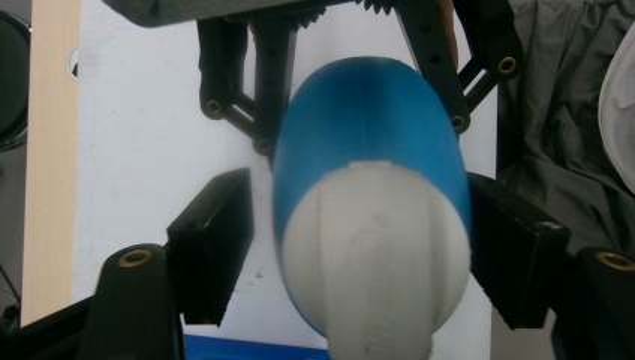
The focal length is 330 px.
measured depth of the bottle at (366, 119): 6.1 cm
nearer item, the spot at (93, 312) vs the cap at (375, 254): the cap at (375, 254)
the spot at (47, 120) or the spot at (316, 339) farther away: the spot at (47, 120)
which nearer the spot at (529, 263) or the spot at (556, 89): the spot at (529, 263)
measured depth of the spot at (607, 96): 40.0 cm
measured distance the cap at (375, 254) to the bottle at (366, 119): 3.0 cm
